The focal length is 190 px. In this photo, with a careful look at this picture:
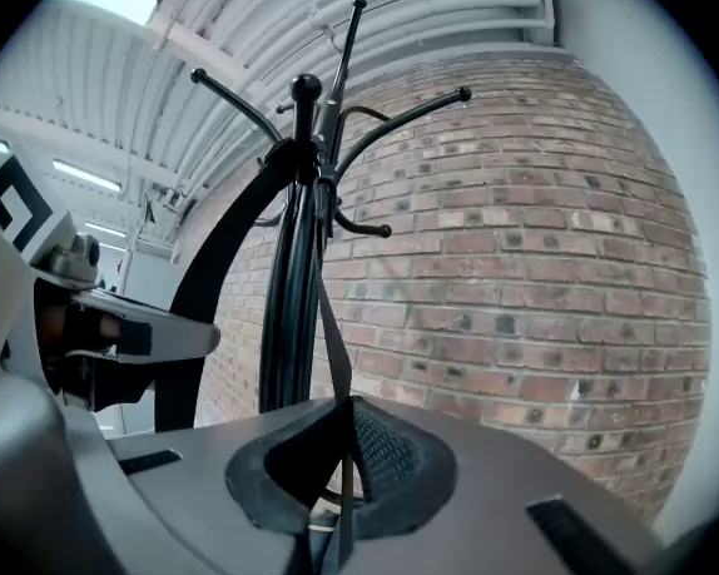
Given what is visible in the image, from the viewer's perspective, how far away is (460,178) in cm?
43.0

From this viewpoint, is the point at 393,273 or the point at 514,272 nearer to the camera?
the point at 514,272

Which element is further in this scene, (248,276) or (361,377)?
(248,276)

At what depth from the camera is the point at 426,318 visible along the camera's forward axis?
1.313 ft

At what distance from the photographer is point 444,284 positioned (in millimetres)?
398

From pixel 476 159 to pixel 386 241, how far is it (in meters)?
0.338

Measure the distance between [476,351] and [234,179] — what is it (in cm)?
193.7

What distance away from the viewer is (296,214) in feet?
0.625

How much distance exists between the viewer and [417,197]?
0.476 meters

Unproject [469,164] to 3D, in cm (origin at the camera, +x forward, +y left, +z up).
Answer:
(42.5, -29.3, 32.8)

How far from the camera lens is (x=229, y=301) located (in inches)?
33.26

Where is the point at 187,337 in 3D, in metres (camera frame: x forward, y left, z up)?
(0.093, 0.112, -0.031)

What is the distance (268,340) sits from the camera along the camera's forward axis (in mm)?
167

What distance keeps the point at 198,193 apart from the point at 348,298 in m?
2.932

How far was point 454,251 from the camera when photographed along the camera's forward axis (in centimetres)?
40.3

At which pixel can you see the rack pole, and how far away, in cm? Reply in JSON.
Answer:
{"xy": [293, 306], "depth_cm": 17.4}

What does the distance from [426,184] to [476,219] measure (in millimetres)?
168

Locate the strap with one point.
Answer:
(333, 343)

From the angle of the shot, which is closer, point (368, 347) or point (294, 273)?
point (294, 273)
